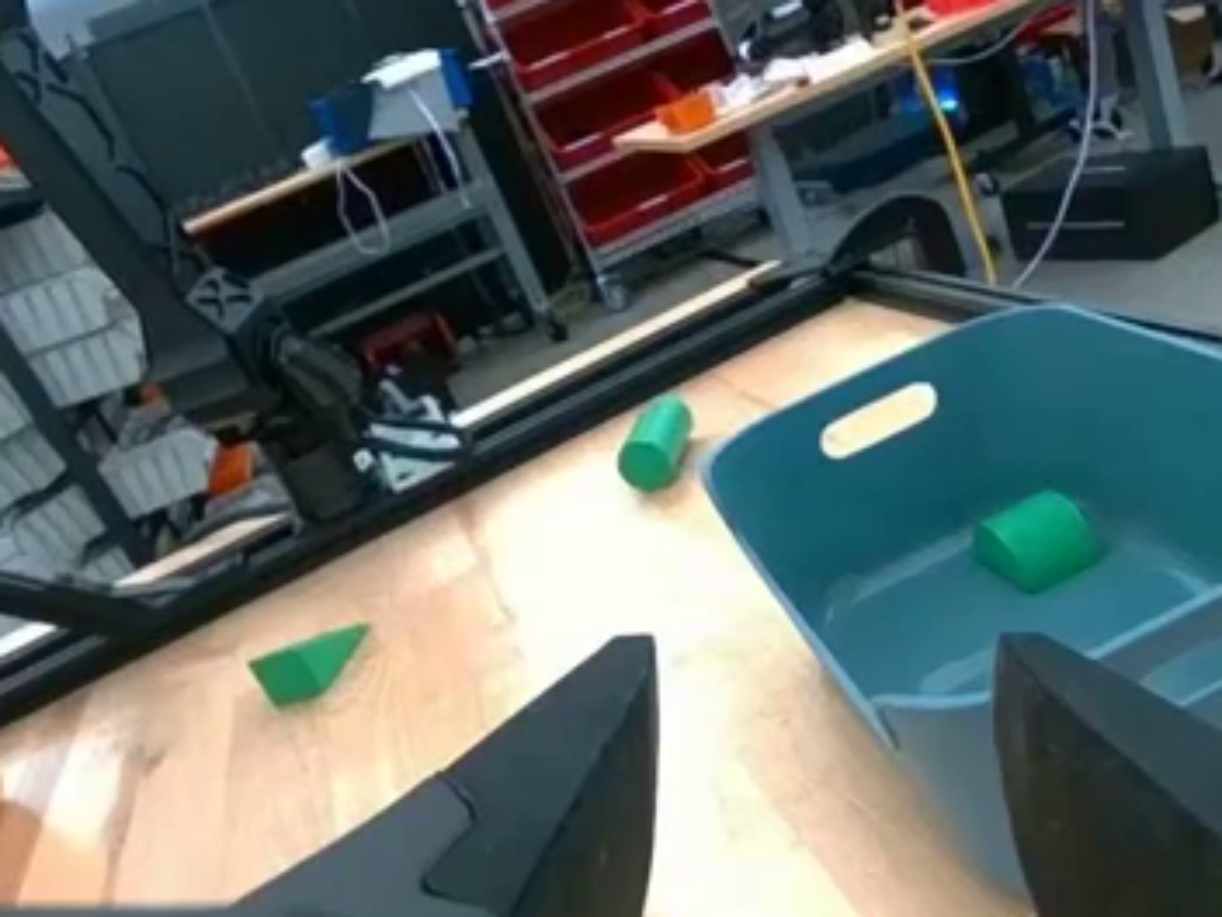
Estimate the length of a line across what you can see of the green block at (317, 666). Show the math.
Actual span ~ 4.5 cm
Edge pixels: (262, 687), (353, 654)
Span in pixels = sqrt((353 - 262)**2 + (687 - 654)**2) = 97 px
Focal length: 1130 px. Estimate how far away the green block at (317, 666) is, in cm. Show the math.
Distance from the camera = focal length * actual span / span in pixels = 1130 * 4.5 / 97 = 52.4 cm
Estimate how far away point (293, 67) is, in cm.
378.2
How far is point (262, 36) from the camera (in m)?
3.734
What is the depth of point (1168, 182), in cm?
290.0
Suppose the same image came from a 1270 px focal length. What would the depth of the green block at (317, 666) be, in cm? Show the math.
Distance from the camera = focal length * actual span / span in pixels = 1270 * 4.5 / 97 = 58.9 cm
